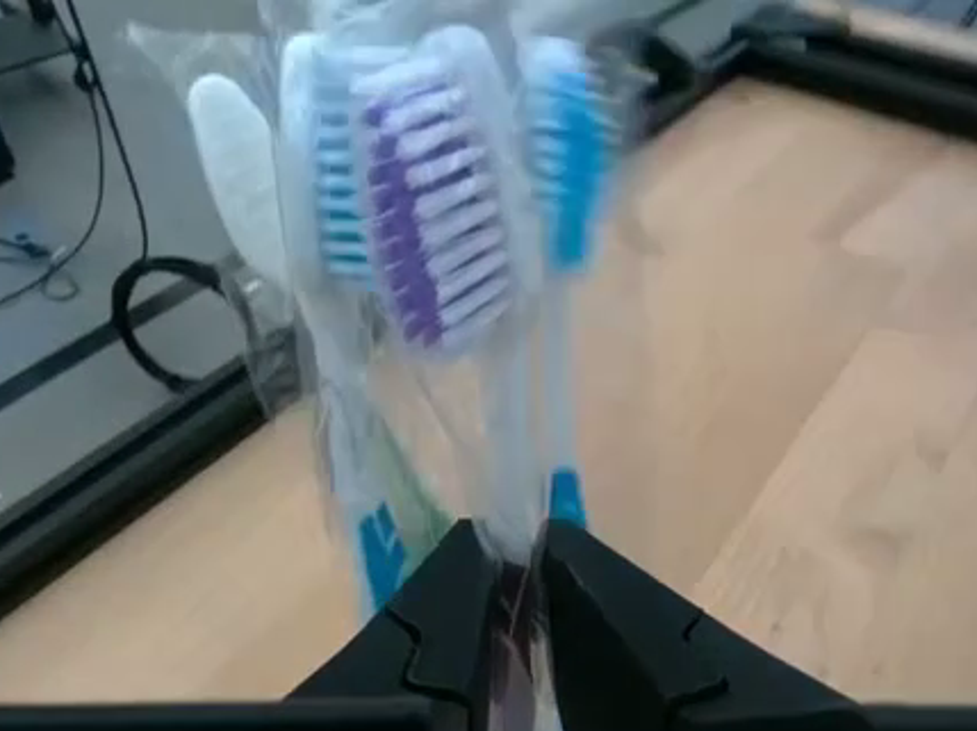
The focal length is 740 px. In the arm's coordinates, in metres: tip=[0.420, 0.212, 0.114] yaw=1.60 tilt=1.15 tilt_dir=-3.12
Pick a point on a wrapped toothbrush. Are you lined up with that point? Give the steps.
Wrapped toothbrush: pixel (438, 251)
Spot straight below the gripper: (513, 545)
Offset right in the image ≈ -0.011 m
Offset up in the image ≈ 0.018 m
Image right, in the arm's axes = (cos(yaw), sin(yaw)) = (cos(1.60), sin(1.60)) = (-0.029, 1.000)
Image up, in the arm's axes = (-sin(yaw), cos(yaw)) = (-1.000, -0.029)
Move = offset right × image right + offset up × image up = -0.011 × (-0.029, 1.000) + 0.018 × (-1.000, -0.029) = (-0.018, -0.012) m
Goal = tip + move = (0.420, 0.212) + (-0.018, -0.012) = (0.402, 0.200) m
Distance to move = √((-0.018)² + (-0.012)²) = 0.022 m
Lined up (within 0.02 m)? 0.022 ≥ 0.02, so no
